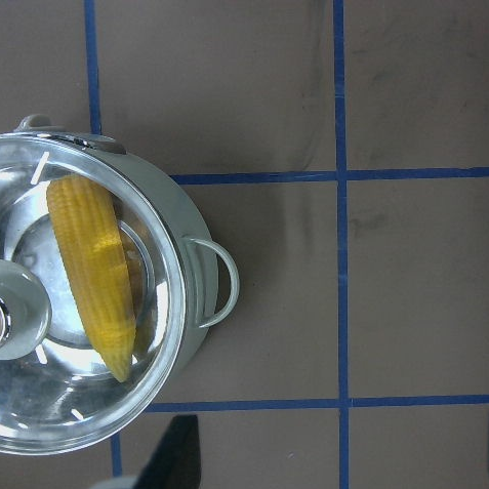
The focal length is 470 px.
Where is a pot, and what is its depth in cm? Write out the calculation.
Pixel: (48, 397)
Edge pixels: (106, 137), (106, 437)
Apparent size = 437 - 137 = 300 px
Physical size ≈ 23.5 cm
Distance = focal length × physical size / apparent size = 470 × 23.5 / 300 = 36.8 cm
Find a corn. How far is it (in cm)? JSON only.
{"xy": [80, 205], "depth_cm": 38.0}
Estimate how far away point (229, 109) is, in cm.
46.6
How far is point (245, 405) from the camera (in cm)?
49.9
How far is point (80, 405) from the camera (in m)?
0.39
